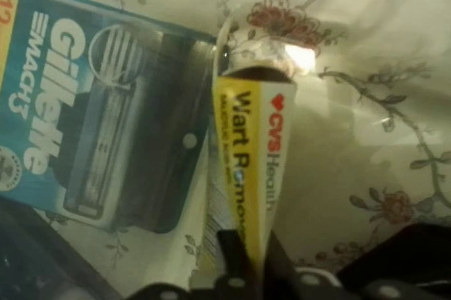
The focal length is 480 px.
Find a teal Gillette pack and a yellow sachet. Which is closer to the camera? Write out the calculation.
Teal Gillette pack: pixel (37, 99), depth ≈ 21.3 cm
Yellow sachet: pixel (254, 151), depth ≈ 14.4 cm
Compare the depths: 14.4 < 21.3
Answer: yellow sachet
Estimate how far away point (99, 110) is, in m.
0.210
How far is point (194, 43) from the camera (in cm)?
21.7
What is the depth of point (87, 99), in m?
0.209
